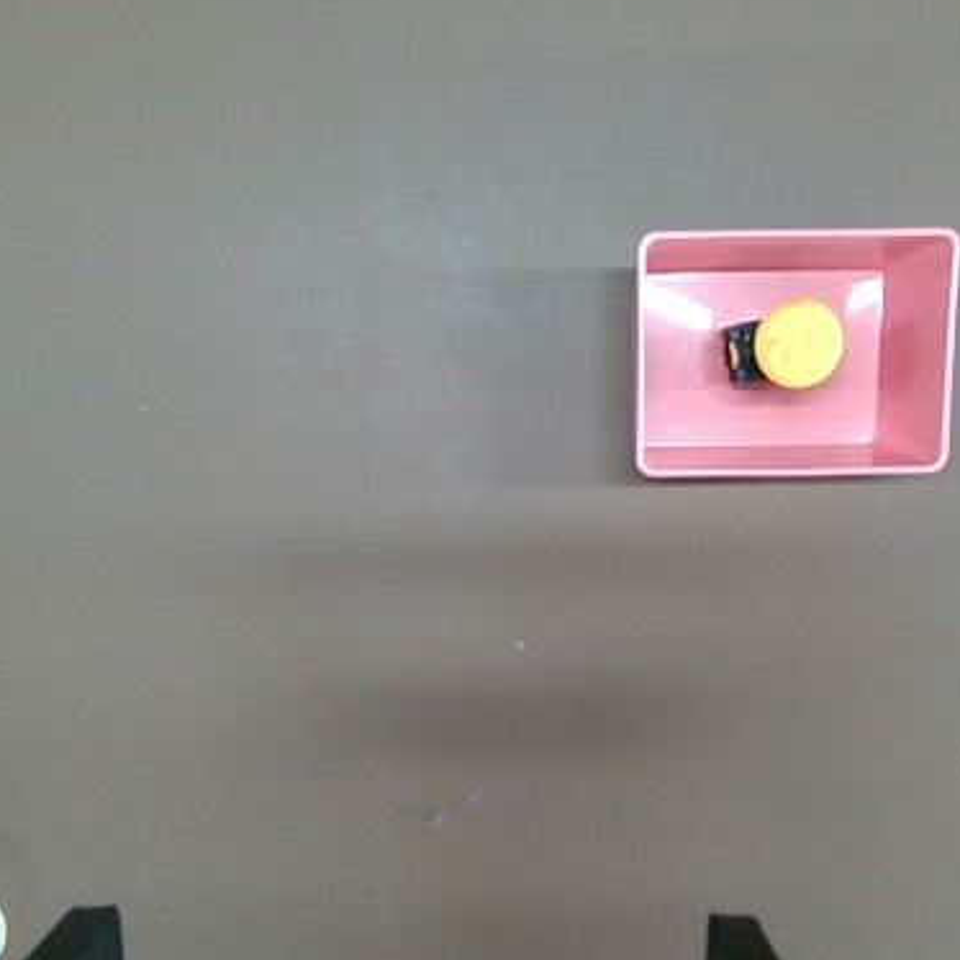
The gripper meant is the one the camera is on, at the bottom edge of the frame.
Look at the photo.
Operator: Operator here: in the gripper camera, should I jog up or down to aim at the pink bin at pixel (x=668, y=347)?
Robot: Looks like up.
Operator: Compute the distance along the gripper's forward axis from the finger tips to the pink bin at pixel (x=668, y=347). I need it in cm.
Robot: The pink bin at pixel (x=668, y=347) is 36.8 centimetres ahead.
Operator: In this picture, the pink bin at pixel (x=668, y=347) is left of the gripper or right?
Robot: Confirmed: right.
